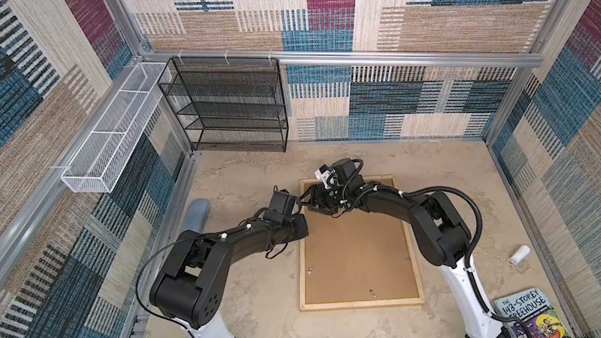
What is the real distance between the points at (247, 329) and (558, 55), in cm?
114.3
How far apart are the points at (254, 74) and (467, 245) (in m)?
0.81
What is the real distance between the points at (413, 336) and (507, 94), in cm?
85.3
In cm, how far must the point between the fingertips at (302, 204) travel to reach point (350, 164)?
23.5
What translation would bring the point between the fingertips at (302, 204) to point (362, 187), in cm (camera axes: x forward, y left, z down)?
-16.6, -17.2, -6.4
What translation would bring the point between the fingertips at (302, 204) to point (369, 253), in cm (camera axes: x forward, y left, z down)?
-6.3, -20.3, 13.8
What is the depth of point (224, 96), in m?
1.10
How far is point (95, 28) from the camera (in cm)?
78.6
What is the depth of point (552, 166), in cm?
93.2
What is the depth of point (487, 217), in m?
1.02
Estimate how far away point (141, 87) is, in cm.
91.4
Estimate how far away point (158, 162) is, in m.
1.06
